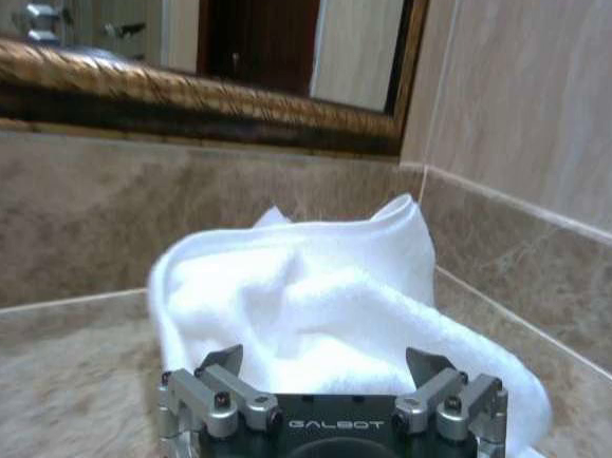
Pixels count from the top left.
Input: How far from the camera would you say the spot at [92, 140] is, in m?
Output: 0.308 meters
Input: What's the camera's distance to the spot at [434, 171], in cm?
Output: 55.5 centimeters
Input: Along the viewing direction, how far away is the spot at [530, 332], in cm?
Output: 42.7 centimeters
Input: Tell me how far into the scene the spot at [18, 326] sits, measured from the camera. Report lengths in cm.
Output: 28.0 centimeters
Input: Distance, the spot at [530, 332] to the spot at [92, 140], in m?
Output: 0.515 meters
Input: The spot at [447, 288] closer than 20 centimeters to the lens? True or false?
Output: False
